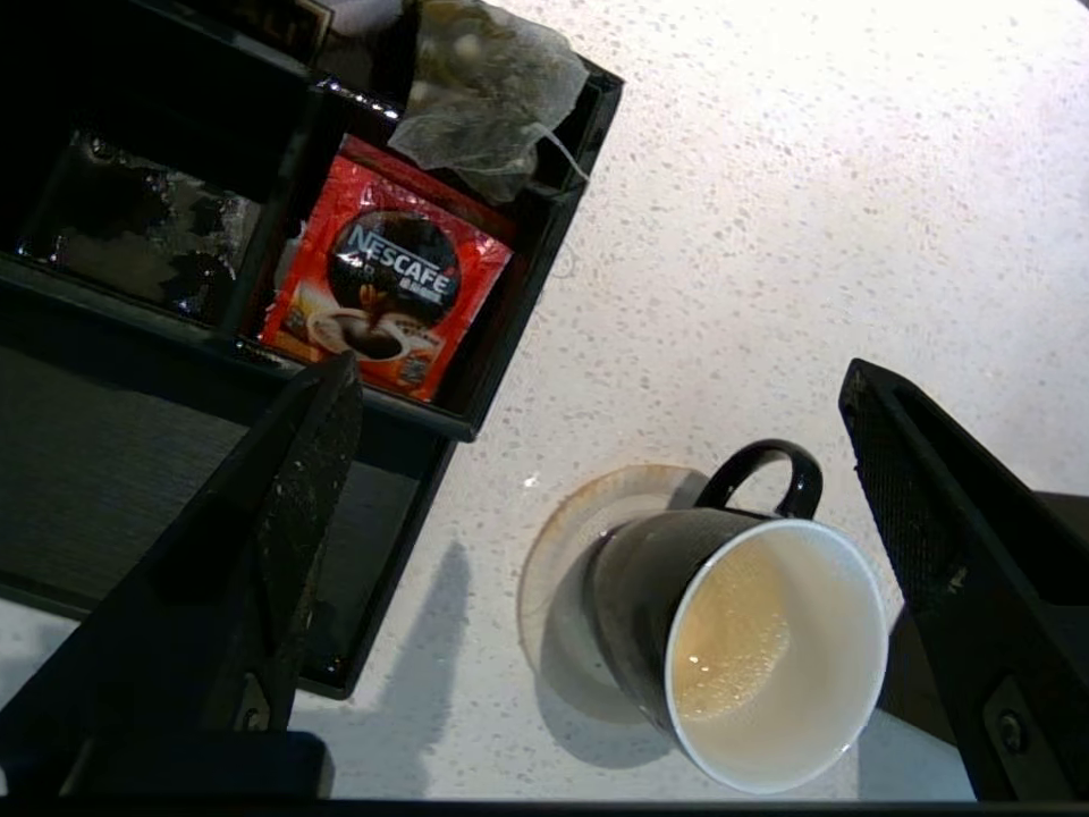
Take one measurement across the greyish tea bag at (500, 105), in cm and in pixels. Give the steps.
Real size ≈ 4.3 cm
Edge pixels: (416, 66), (552, 130)
Apparent size = √((552 − 416)² + (130 − 66)²) = 150 px
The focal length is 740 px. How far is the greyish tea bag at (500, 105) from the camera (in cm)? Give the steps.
Distance from the camera = focal length × real size / apparent size = 740 × 4.3 / 150 = 21.2 cm
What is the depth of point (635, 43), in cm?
33.0
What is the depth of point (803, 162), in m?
0.369
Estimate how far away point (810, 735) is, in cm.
26.3
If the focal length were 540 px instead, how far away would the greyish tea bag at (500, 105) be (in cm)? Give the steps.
Distance from the camera = focal length × real size / apparent size = 540 × 4.3 / 150 = 15.5 cm
